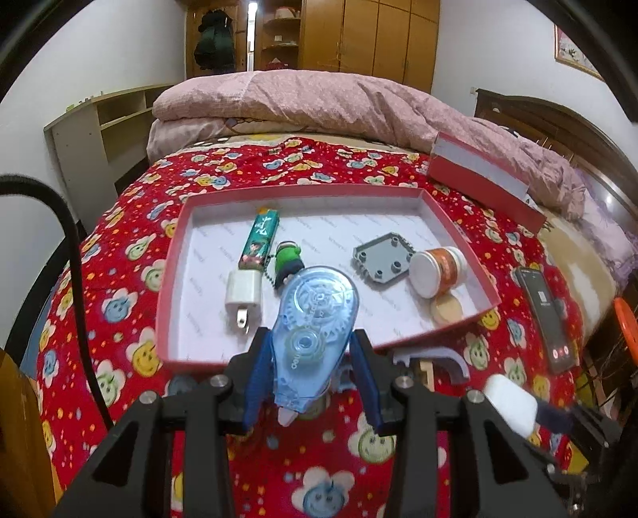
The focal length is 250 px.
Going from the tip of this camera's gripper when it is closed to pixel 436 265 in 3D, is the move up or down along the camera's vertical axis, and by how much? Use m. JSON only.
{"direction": "up", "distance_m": 0.040}

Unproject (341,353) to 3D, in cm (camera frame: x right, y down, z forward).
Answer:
(1.5, 3.8, 10.9)

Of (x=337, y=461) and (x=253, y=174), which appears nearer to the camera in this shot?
(x=337, y=461)

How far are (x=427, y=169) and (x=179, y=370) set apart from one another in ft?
1.578

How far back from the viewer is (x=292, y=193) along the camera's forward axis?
9.87 inches

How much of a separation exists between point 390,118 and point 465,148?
274 mm

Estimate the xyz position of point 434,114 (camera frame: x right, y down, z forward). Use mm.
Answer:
(415, -521, 605)

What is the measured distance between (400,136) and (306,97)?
31.1 centimetres

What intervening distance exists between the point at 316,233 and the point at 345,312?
0.139 m

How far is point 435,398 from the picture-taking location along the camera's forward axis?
71 millimetres

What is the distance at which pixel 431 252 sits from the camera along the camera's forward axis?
0.188m

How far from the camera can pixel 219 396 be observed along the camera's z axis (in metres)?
0.072

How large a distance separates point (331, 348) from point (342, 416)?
0.072m

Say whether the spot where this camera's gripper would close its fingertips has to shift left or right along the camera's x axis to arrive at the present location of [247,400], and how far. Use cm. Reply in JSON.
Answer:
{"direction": "left", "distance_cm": 2.1}

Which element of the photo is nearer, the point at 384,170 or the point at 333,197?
the point at 333,197

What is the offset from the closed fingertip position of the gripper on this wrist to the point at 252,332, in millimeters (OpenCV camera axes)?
(-42, 10, 43)

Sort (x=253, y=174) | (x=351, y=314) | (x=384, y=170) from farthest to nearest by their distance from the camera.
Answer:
(x=384, y=170) > (x=253, y=174) > (x=351, y=314)

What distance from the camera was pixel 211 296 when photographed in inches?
7.45

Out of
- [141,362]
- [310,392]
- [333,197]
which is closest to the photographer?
[310,392]

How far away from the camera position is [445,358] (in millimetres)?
159

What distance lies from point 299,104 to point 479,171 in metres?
0.512

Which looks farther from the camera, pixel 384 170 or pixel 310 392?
pixel 384 170

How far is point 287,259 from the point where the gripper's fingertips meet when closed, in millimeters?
79

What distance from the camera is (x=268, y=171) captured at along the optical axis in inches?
14.60

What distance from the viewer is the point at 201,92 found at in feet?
1.724

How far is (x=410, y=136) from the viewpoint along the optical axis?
61.1 centimetres

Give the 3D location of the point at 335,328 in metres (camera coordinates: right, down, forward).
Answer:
(0.013, 0.027, 0.115)
